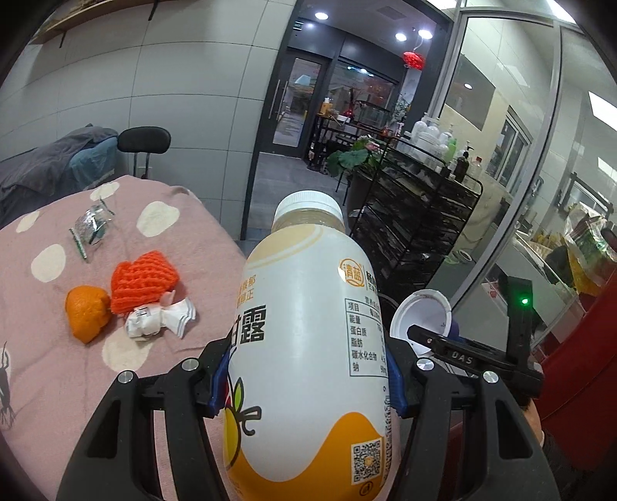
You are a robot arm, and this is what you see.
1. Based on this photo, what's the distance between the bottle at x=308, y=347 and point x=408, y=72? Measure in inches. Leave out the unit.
216.1
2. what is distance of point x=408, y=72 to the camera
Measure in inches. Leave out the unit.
134.4
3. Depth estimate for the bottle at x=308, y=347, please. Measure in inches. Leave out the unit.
2.6
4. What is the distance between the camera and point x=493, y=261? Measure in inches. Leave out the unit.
36.4
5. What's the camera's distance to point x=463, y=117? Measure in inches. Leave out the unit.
49.7
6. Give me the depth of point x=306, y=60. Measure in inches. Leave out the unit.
122.6
